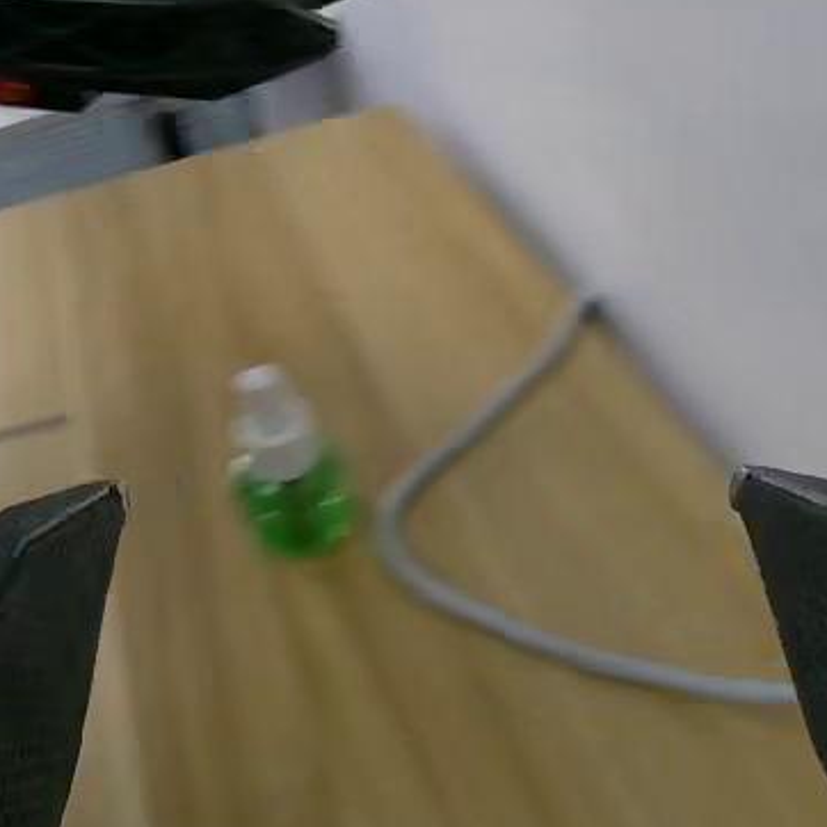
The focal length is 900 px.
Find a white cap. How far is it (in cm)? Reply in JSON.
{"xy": [275, 432], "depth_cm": 30.4}
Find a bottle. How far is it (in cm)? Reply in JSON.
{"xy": [291, 485], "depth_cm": 31.9}
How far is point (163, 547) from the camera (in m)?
0.38
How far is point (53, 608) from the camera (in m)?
0.08
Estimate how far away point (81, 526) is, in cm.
8.8
